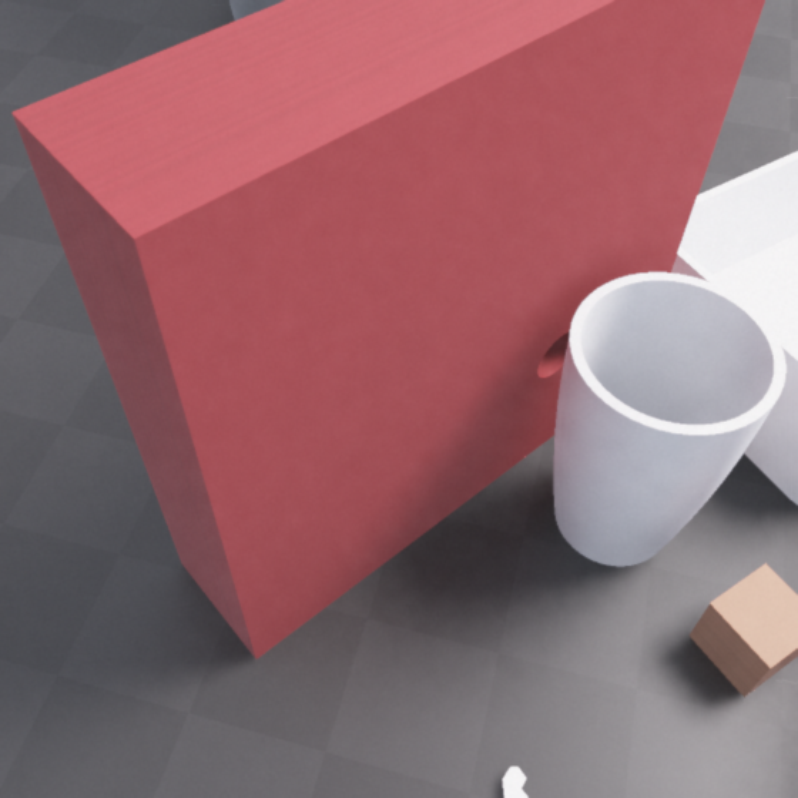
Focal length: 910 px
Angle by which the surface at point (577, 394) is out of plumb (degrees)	1
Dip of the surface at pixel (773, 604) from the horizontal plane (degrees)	0
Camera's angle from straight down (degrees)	38
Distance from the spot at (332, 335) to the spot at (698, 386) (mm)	135
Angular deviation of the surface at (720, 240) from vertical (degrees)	0
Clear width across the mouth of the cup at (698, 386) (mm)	51
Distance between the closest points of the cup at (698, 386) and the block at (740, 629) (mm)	22
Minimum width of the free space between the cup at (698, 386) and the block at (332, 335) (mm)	8
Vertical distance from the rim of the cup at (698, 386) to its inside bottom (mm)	82
